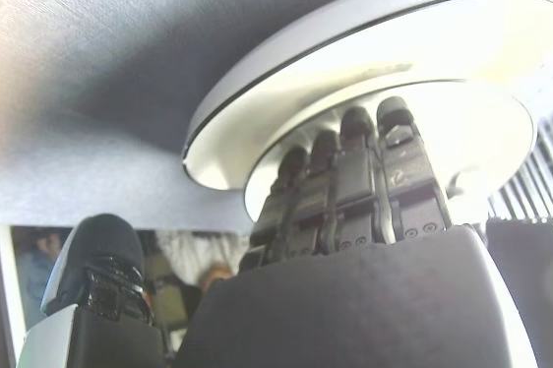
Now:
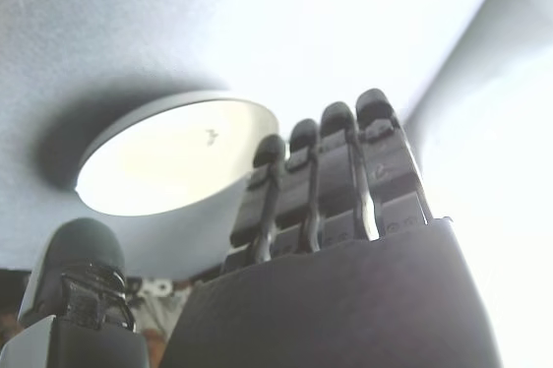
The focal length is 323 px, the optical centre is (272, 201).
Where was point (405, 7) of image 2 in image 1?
out of view
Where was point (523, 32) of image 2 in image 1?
out of view
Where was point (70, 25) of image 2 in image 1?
out of view
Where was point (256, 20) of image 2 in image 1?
out of view
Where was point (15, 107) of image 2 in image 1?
out of view
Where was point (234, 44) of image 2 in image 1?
out of view
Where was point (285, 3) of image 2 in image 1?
out of view
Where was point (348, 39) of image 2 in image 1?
out of view
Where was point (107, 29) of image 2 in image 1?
out of view
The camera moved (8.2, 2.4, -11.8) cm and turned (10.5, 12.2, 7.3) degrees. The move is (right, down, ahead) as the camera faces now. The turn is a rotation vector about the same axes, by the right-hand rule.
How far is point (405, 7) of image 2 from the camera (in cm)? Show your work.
In image 1: out of view, so can't triangulate
Estimated depth ≈ 29.7 cm
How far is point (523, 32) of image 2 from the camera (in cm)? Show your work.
In image 1: out of view, so can't triangulate
Estimated depth ≈ 35.7 cm
